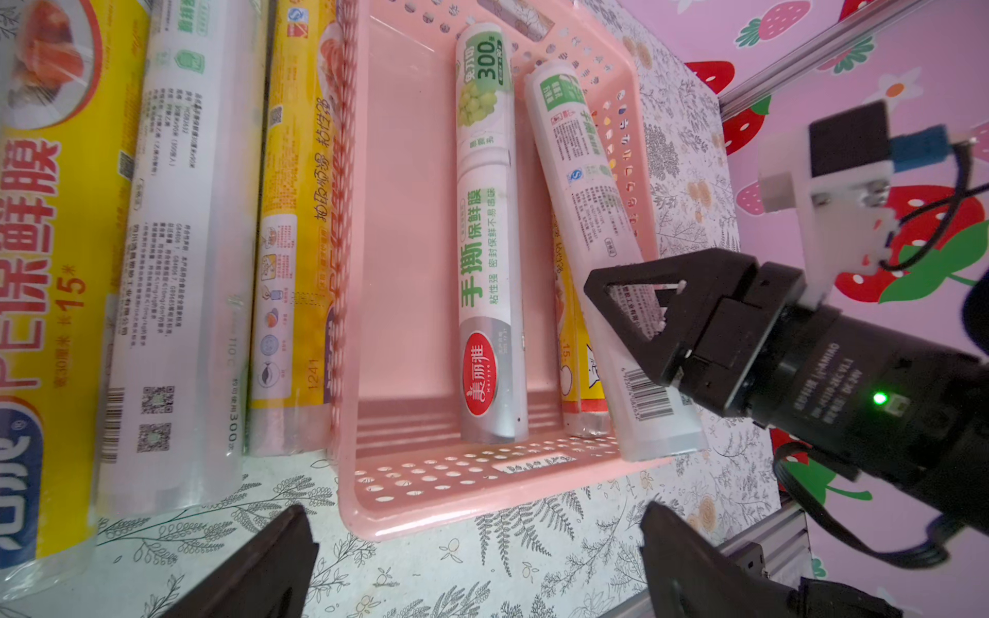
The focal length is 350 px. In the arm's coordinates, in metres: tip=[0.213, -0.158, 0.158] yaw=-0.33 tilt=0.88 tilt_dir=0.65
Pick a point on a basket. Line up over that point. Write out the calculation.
Basket: at (482, 498)
Spot straight below the gripper: (352, 453)
Offset right in the picture ≈ 0.043 m
Offset up in the picture ≈ -0.015 m
Picture right, in the arm's axes = (cos(yaw), sin(yaw)) = (cos(-0.33), sin(-0.33)) = (0.946, -0.324)
Picture up, in the arm's axes = (-sin(yaw), cos(yaw)) = (0.324, 0.946)
Move = offset right * picture right + offset up * picture up = 0.043 * (0.946, -0.324) + (-0.015) * (0.324, 0.946) = (0.036, -0.028) m
Target = tip + move = (0.213, -0.158) + (0.036, -0.028) = (0.249, -0.186) m
Length of the move = sqrt(0.036^2 + (-0.028)^2) = 0.046 m
Lined up before moving (within 0.02 m)? 0.046 >= 0.02, so no
